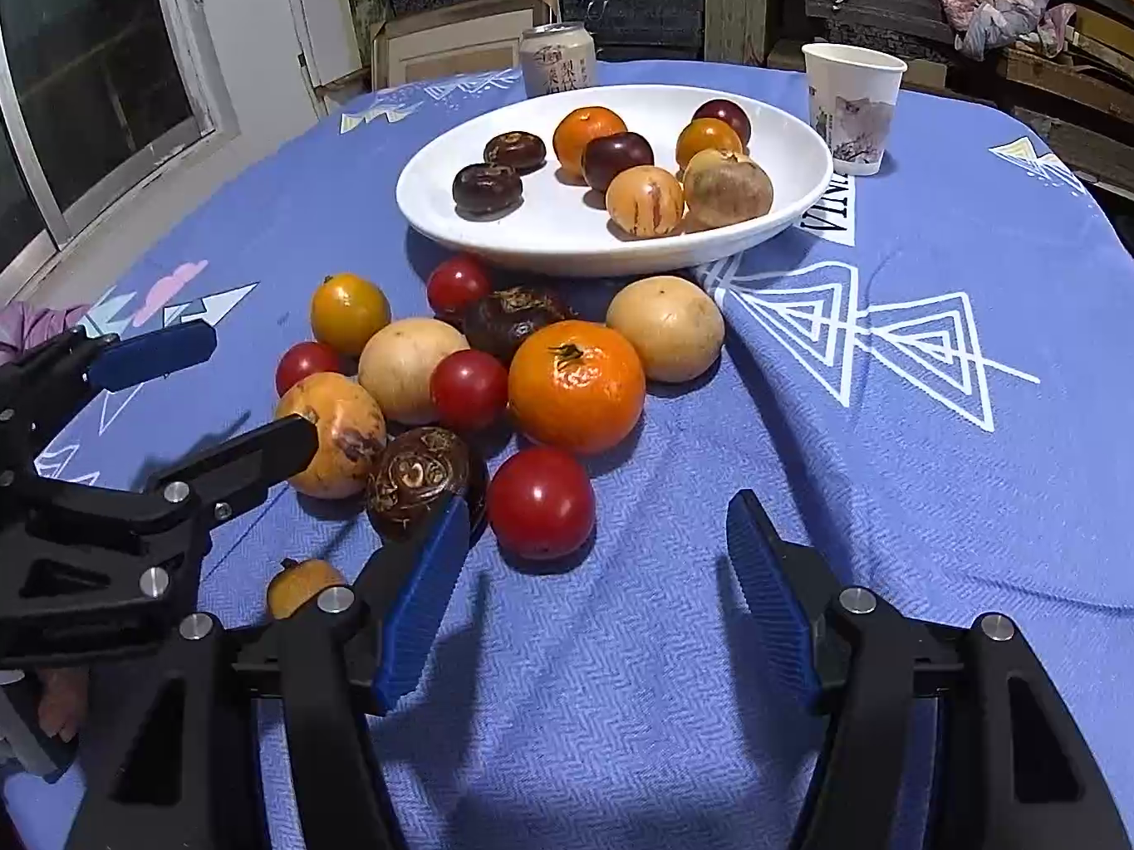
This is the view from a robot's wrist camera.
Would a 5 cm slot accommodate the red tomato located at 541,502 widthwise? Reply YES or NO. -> YES
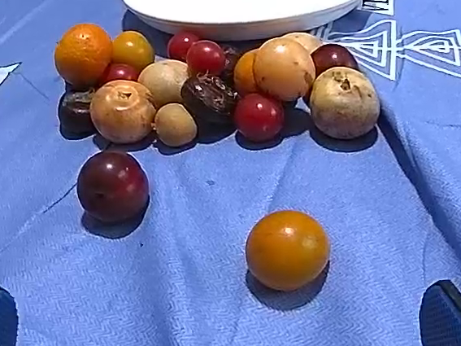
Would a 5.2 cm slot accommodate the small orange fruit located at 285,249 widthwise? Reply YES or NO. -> YES
